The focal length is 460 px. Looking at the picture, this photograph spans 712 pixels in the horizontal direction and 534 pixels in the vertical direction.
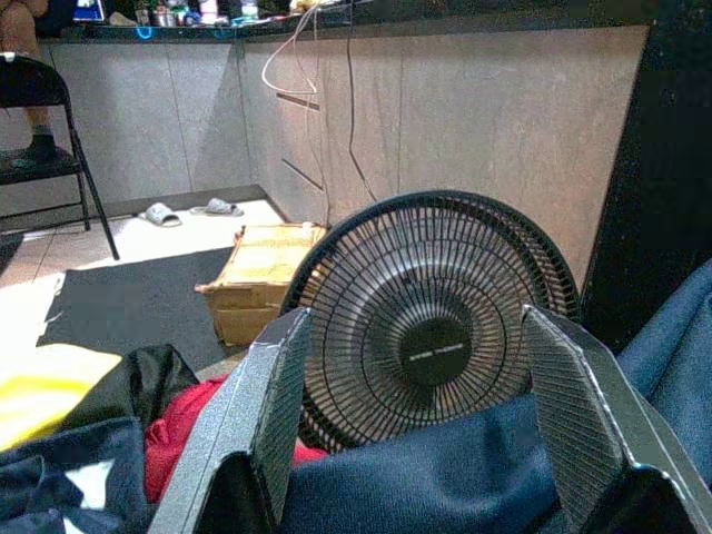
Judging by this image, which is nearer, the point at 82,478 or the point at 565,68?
the point at 82,478

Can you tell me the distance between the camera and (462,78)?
73.6cm

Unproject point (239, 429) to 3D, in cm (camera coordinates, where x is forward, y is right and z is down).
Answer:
(7.1, -1.9, 2.6)

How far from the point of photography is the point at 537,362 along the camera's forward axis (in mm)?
101

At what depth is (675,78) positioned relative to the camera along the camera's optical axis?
431 mm

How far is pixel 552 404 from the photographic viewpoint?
0.092 meters

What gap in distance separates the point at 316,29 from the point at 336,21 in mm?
150

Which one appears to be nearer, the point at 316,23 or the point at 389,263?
the point at 389,263

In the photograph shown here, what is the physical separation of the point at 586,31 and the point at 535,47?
78 millimetres

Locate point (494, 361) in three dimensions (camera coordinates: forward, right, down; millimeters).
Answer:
(522, 154, 109)

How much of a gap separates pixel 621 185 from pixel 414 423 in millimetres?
347

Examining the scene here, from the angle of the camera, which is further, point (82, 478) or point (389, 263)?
point (389, 263)

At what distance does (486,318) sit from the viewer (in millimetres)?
511

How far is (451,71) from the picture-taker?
2.495 ft

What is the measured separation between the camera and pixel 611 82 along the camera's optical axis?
0.503 m

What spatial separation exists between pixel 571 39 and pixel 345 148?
74.2 centimetres

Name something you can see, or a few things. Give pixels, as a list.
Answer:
- navy shirt (444, 467)

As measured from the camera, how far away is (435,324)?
1.612ft
